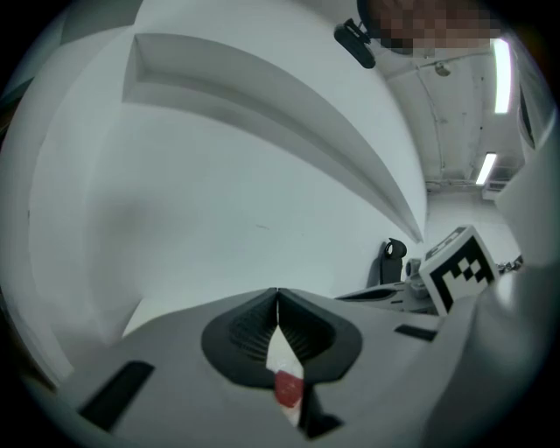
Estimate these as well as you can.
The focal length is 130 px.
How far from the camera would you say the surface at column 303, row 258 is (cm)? 51.8cm
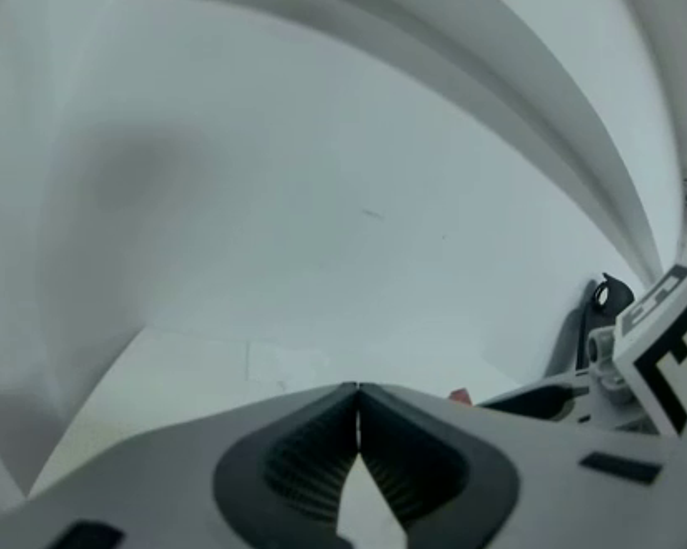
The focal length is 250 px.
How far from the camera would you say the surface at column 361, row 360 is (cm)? 48.4cm
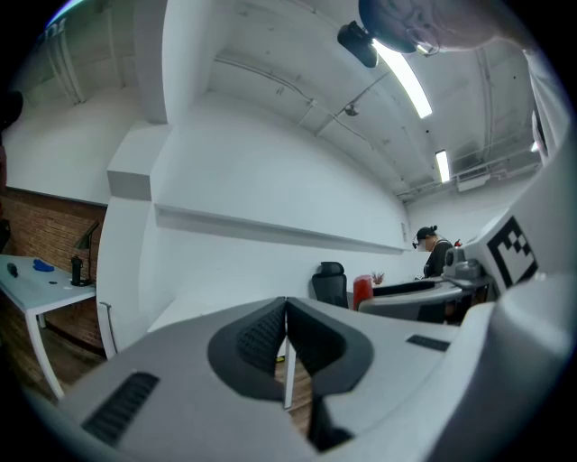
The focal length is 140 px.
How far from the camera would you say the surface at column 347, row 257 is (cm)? 188.2cm
